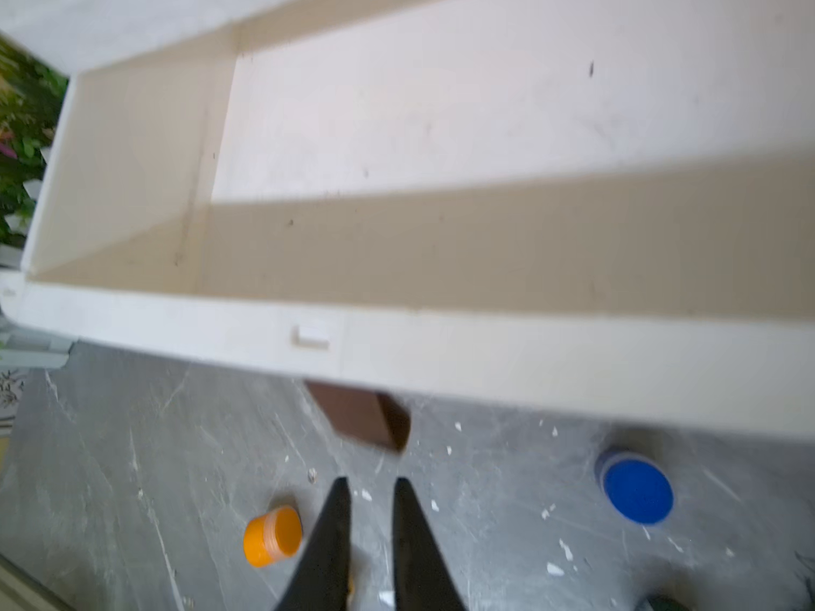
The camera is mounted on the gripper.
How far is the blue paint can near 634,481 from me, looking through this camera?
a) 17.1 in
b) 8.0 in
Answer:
b
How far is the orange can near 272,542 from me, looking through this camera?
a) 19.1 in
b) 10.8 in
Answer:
b
